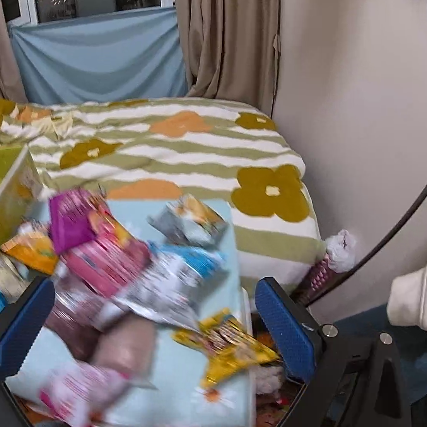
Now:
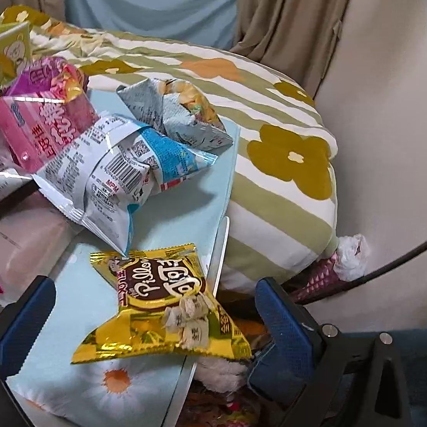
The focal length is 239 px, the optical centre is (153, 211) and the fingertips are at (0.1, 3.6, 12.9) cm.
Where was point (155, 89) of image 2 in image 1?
[174, 214]
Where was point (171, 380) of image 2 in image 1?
[243, 384]
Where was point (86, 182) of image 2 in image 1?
[166, 301]
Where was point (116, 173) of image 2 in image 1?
[181, 291]
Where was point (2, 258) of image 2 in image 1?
[128, 359]
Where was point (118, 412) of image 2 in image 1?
[222, 411]
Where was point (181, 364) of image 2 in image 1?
[245, 374]
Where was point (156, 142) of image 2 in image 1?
[194, 262]
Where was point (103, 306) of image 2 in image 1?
[197, 361]
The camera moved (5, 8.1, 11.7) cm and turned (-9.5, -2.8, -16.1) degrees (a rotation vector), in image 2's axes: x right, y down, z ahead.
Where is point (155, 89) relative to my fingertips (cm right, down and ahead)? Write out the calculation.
Match in image 1: (174, 214)
Lens distortion: too large to triangulate
Estimated depth: about 21.6 cm
Right of the camera: about 0.2 cm
Down from the camera: about -12.3 cm
From the fingertips = (right, down, depth) - fingertips = (0.2, -12.3, 21.6) - (0.1, 3.6, 12.9) = (0.1, -15.9, 8.7) cm
Between the fingers? no
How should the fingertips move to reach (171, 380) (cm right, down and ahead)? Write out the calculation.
Match in image 1: (243, 384)
Lens distortion: too large to triangulate
Estimated depth: about 12.9 cm
Right of the camera: about 1.2 cm
Down from the camera: about 11.2 cm
From the fingertips = (right, down, depth) - fingertips = (1.2, 11.2, 12.9) - (0.1, 3.6, 12.9) = (1.1, 7.6, 0.0) cm
Between the fingers? no
